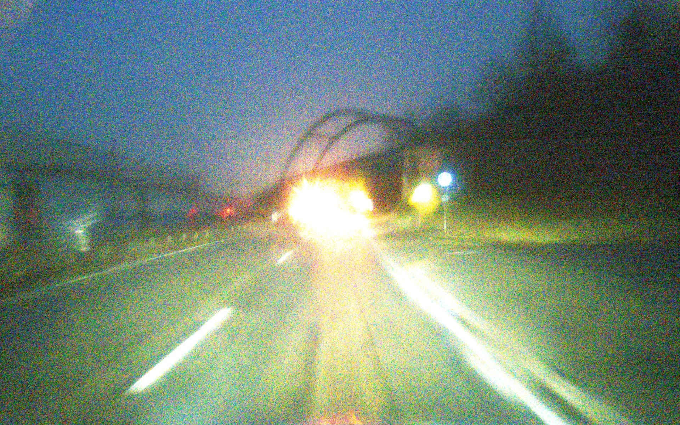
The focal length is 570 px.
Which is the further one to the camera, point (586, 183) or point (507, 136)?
point (507, 136)

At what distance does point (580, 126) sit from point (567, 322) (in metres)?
21.3

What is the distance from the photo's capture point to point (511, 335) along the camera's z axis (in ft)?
23.1

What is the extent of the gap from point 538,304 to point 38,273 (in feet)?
36.4

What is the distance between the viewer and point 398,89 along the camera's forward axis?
35.8 m

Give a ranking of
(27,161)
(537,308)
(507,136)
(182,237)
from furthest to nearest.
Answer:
(27,161), (507,136), (182,237), (537,308)

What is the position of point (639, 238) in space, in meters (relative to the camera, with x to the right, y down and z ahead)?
(8.86, 0.84, 17.22)

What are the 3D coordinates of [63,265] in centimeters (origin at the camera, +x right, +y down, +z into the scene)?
(-692, 132, 1404)

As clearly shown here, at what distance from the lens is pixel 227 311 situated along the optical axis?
8.77 meters

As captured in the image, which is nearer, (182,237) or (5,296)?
(5,296)

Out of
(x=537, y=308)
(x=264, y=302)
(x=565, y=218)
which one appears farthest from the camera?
(x=565, y=218)

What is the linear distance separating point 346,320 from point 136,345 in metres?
2.99

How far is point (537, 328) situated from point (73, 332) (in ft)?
19.9

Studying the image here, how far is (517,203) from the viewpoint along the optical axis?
27.3 metres

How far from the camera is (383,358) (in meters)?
6.32

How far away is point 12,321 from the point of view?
8229 mm

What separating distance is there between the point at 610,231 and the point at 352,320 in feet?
43.4

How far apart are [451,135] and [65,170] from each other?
38463 millimetres

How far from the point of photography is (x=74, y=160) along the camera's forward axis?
175 feet

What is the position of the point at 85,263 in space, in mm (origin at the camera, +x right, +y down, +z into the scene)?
(-6866, 1377, 15129)

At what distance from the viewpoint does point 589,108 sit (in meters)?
26.4

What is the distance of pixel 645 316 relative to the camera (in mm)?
7507

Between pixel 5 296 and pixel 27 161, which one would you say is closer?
pixel 5 296
